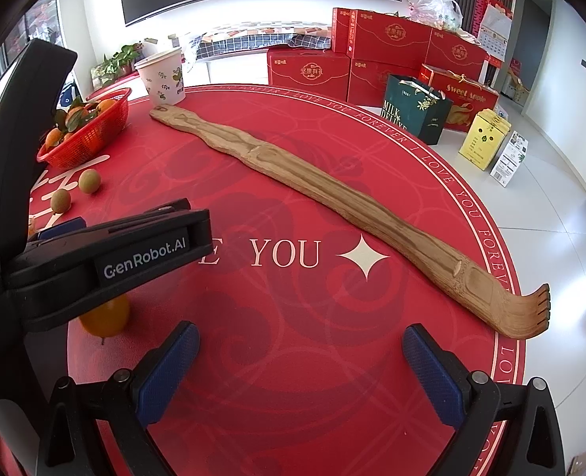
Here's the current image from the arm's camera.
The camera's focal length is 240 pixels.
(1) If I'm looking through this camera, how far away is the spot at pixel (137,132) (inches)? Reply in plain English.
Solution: The distance from the camera to the spot at pixel (137,132) is 9.8 in.
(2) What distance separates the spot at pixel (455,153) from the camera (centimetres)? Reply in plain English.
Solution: The distance between the lens and the spot at pixel (455,153) is 96.7 cm.
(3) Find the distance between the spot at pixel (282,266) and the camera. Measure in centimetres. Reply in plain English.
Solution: The distance from the camera to the spot at pixel (282,266) is 13.2 cm.
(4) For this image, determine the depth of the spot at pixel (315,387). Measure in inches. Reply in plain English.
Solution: Relative to the camera, the spot at pixel (315,387) sits at a depth of 3.7 in.
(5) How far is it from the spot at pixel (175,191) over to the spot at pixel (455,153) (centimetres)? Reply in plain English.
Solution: As the crow flies, the spot at pixel (175,191) to the spot at pixel (455,153) is 125.7 cm.
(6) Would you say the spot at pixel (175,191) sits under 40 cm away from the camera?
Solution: Yes.
